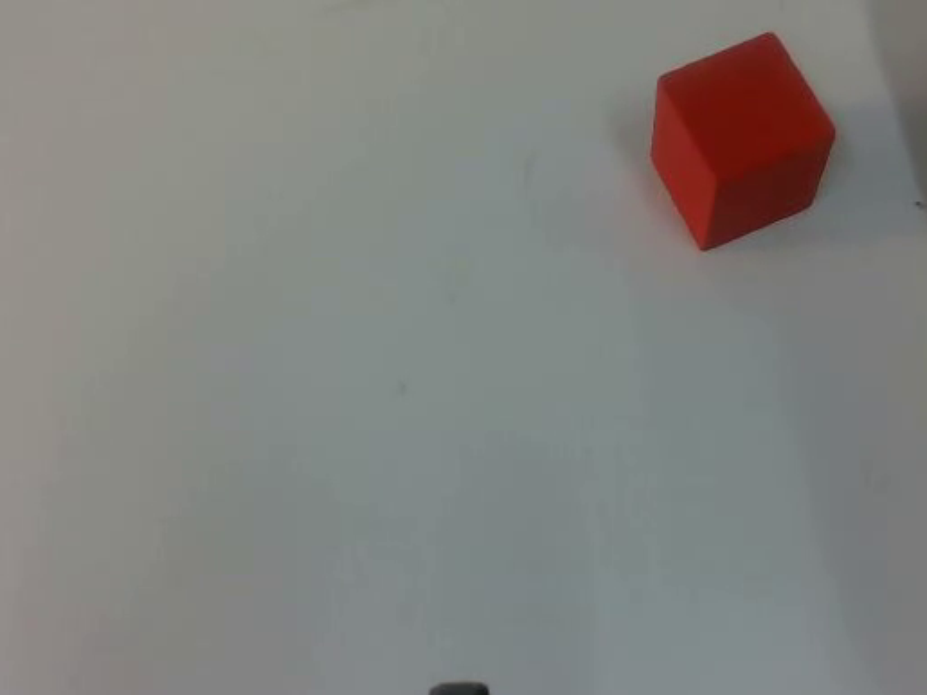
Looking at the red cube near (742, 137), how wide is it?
Approx. 6.7 centimeters
